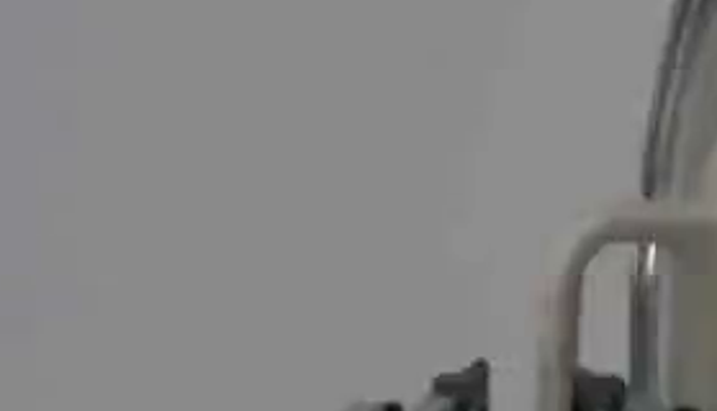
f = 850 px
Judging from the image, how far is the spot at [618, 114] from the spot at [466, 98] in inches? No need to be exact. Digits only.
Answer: 4
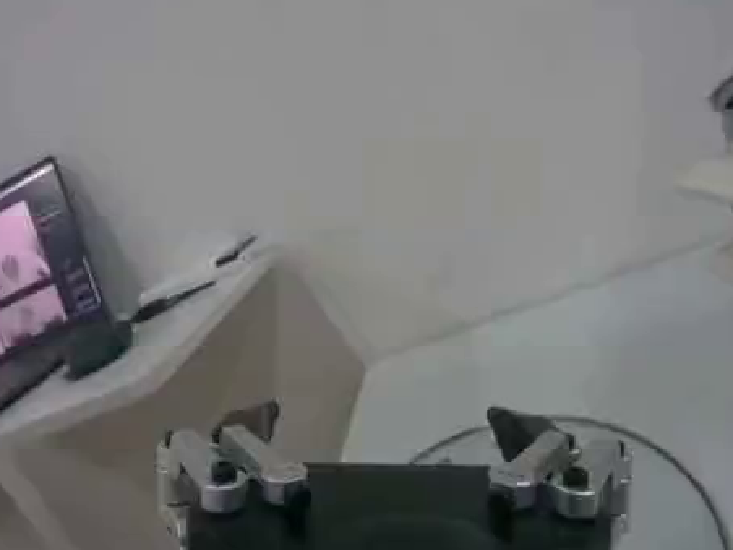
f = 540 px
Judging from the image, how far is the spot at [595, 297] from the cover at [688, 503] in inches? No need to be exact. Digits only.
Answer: 13
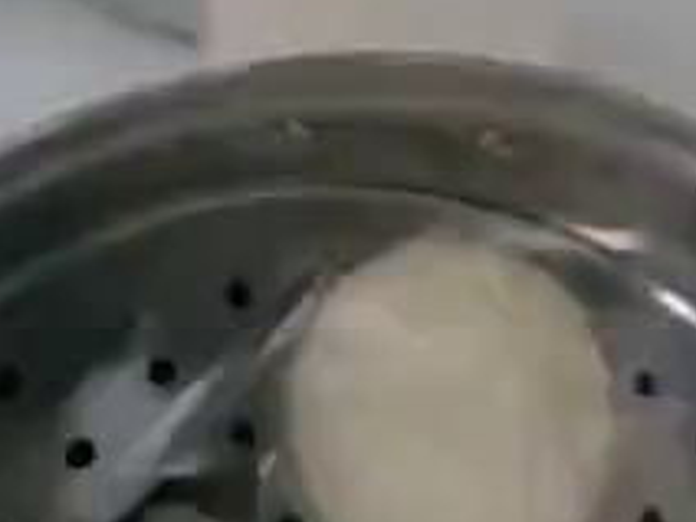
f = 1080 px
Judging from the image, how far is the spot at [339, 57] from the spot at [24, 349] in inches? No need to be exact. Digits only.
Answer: 4
